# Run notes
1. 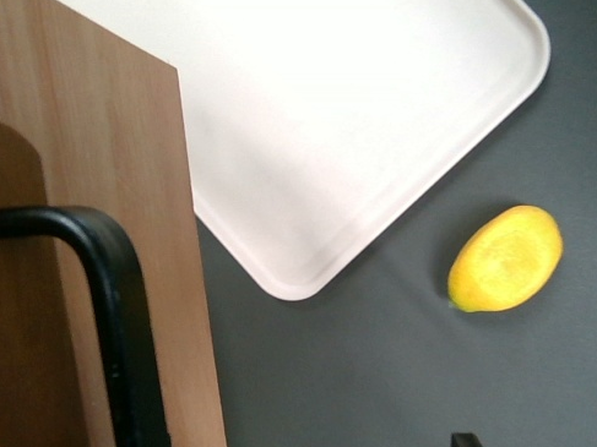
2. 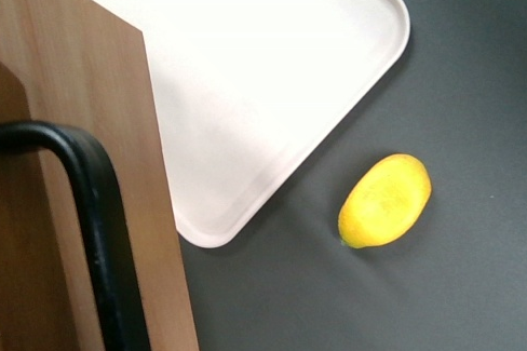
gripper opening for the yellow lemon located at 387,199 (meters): 0.05
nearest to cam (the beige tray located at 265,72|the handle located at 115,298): handle
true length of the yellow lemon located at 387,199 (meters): 0.09
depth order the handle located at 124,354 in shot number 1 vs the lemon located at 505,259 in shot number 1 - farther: lemon
